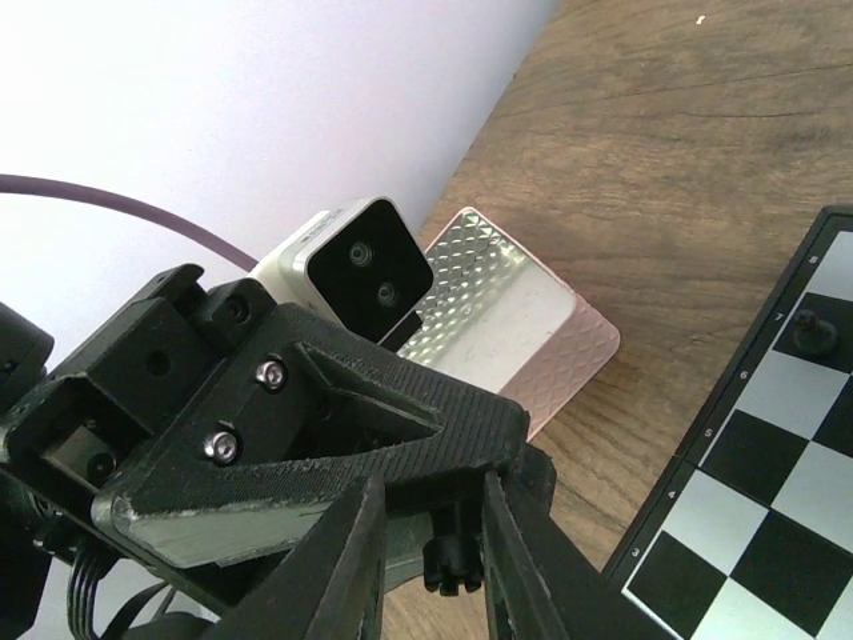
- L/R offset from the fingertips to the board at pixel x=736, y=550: 13 cm right
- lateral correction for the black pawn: right
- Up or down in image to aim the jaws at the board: down
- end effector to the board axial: 8 cm
